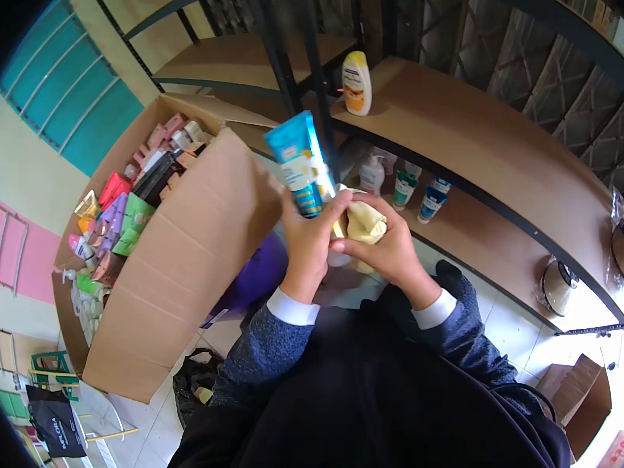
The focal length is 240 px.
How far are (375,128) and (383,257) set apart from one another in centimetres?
38.1

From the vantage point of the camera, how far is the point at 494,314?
0.671 meters

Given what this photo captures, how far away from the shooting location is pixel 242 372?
0.917ft

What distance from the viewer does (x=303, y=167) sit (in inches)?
10.70

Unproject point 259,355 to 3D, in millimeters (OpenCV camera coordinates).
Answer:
(-71, 159, 282)

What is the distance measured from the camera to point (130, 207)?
31.4 centimetres

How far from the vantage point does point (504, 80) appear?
1.808 feet

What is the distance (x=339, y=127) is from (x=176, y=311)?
63.1cm

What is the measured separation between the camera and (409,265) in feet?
0.904

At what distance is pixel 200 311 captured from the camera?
33.6cm

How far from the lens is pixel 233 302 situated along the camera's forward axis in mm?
476

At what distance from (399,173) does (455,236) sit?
1.092ft

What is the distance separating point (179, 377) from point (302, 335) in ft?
2.780

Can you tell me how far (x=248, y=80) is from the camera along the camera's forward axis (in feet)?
2.825

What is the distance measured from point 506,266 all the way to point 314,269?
0.822 m

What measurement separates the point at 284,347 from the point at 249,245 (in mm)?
159

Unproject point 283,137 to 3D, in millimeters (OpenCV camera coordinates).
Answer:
(-36, -118, 275)

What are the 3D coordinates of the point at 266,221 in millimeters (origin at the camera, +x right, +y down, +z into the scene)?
(-71, -19, 366)
